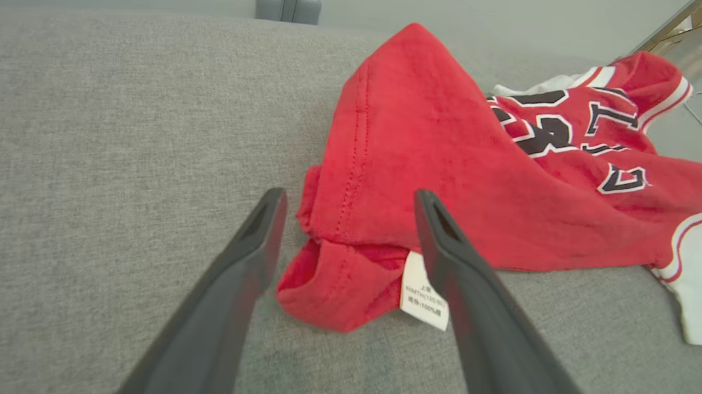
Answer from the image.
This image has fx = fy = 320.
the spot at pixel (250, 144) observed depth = 0.18 meters
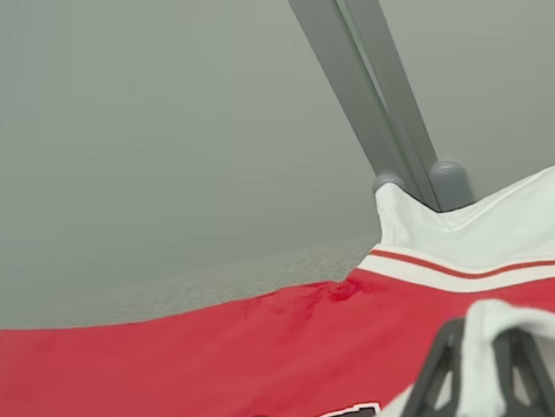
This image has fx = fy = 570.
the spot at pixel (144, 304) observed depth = 0.41 meters
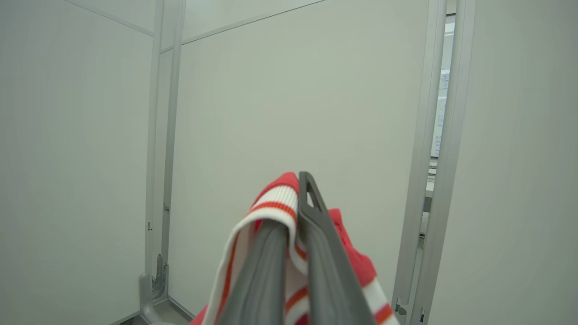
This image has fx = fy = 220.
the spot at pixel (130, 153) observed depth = 0.86 meters
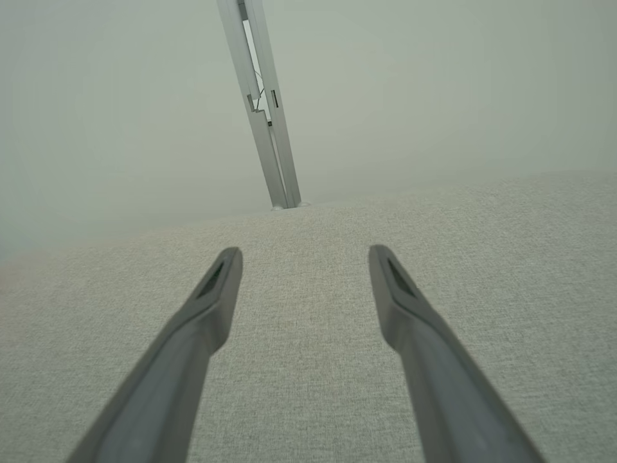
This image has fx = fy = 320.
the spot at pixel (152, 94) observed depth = 0.67 meters
